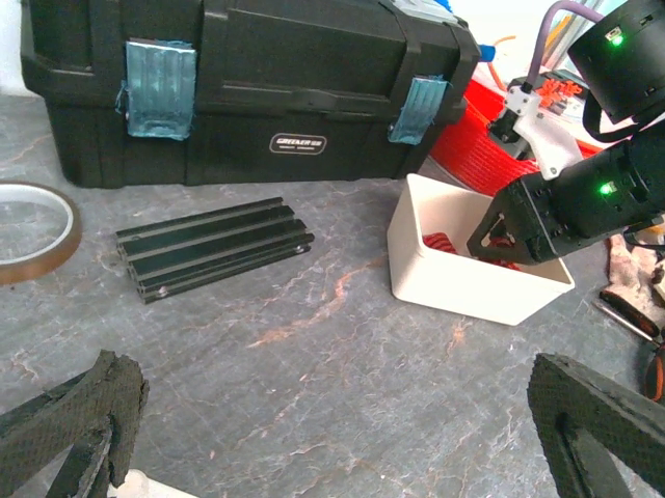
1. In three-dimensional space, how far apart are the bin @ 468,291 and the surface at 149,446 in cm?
26.1cm
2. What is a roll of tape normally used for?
It is used for sticking or sealing things together.
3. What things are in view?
Black toolbox, tape roll, white box, red basket, black ridged panel, robot grippers
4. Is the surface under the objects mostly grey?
Yes, mostly grey
